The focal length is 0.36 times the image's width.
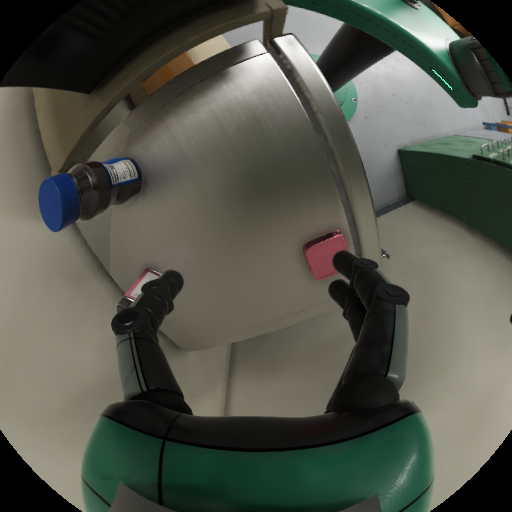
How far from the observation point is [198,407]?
42.3 centimetres

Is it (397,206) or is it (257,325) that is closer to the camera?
(257,325)

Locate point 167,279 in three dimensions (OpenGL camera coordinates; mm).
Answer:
(-58, -16, -113)

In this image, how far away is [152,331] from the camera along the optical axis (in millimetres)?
78

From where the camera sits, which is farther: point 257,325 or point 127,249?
point 257,325

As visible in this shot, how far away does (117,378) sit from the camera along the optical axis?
0.264 meters

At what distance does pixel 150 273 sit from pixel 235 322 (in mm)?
216

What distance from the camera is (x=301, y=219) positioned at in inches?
11.47

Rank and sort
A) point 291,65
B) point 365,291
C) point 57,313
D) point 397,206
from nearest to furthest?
point 365,291, point 291,65, point 57,313, point 397,206

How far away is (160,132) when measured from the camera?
8.66 inches

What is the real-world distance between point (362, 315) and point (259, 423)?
0.084 meters

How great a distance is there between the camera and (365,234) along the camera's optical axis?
0.305 meters

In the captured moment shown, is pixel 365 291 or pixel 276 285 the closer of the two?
pixel 365 291

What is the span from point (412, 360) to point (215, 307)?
597mm

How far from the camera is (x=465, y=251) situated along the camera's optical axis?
46.3 cm

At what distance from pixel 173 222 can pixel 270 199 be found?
16.7 centimetres

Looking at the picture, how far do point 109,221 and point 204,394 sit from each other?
57.2 centimetres

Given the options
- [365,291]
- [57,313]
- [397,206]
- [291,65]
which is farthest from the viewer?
[397,206]

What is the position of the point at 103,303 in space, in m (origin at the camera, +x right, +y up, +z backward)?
(-0.356, -0.111, -0.324)

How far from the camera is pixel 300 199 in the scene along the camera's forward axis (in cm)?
27.6

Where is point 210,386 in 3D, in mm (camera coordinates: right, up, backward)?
(-158, -454, -525)

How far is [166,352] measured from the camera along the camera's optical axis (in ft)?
1.449

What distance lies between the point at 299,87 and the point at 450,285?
81.8 centimetres
